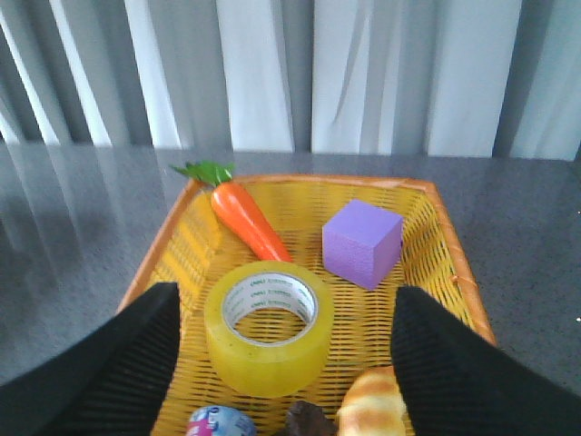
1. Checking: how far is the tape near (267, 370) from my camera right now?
Approximately 34.5 cm.
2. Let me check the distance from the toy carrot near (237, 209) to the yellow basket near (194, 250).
Approximately 6.9 cm.
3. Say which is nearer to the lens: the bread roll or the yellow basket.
The bread roll.
